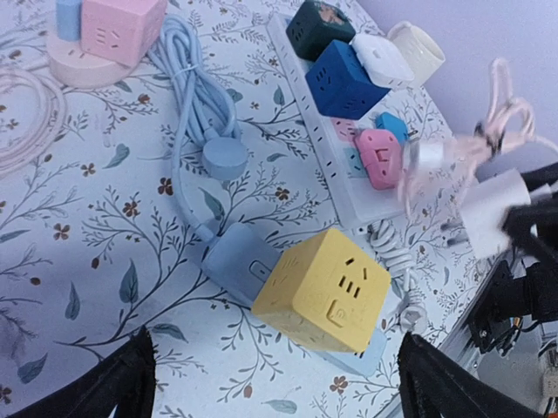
If the pink adapter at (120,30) were perfectly sharp in this shot, would any blur on the white power strip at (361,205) come from it being in front of the focus or behind the focus?
Answer: behind the focus
If a vertical line is drawn on the image halfway between the white plug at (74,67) and the white power strip, is the white power strip to its right or left?
Answer: right
Which edge of the image, right or left, should be trimmed inward to remove the white plug while keeping the white power strip?
Answer: left
If the blue cube socket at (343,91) and the pink adapter traded places, would the blue cube socket end up to the left or right of the pink adapter?
Answer: left
Turn this photo 90° to the right: does the blue cube socket end up above or below the pink adapter?
Answer: below
In a depth map from this camera where larger values mean farther, would the pink adapter have a larger value than the white power strip?
Answer: no
